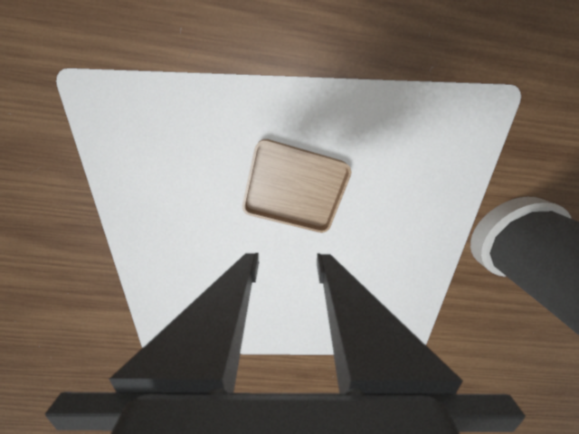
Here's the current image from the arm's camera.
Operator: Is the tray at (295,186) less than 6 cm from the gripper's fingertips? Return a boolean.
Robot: False
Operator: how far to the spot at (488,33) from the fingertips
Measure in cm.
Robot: 24.1
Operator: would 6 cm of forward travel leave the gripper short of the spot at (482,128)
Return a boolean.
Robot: True
